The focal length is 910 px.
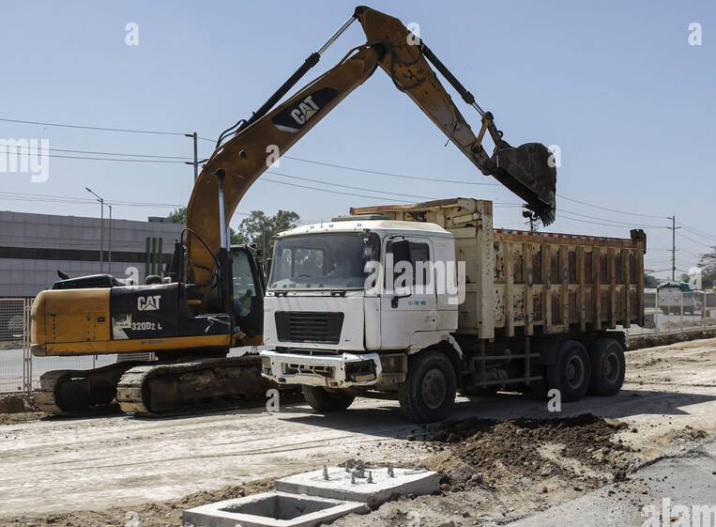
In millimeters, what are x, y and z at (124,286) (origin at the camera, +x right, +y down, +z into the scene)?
(-3838, 399, 15277)

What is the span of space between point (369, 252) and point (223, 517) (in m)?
6.30

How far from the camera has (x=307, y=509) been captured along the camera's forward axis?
8336mm

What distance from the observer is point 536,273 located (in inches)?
633

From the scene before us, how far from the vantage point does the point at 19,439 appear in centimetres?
1259

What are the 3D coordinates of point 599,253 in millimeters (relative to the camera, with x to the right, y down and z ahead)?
(4777, -207, 17803)

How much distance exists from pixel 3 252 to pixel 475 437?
5725 cm

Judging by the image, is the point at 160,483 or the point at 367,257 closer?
the point at 160,483

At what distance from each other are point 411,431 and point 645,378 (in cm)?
1003

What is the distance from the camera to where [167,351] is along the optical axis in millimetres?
15739

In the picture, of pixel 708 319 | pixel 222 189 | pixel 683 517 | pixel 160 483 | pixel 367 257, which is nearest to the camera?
pixel 683 517

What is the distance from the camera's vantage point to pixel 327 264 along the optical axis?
13.7 metres

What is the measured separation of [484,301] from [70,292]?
6657 mm

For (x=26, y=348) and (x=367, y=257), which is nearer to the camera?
(x=367, y=257)

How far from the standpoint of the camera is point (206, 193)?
52.3 ft

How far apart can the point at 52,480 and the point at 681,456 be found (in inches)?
283

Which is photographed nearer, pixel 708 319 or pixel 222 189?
pixel 222 189

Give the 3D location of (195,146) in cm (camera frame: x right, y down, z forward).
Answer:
(-813, -586, 4693)

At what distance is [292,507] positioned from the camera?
8424 mm

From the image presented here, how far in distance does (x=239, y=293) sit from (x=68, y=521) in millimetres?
8777

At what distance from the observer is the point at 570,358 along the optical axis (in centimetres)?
1683

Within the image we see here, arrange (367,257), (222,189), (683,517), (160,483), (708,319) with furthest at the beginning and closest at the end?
(708,319), (222,189), (367,257), (160,483), (683,517)

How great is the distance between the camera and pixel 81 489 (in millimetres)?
9298
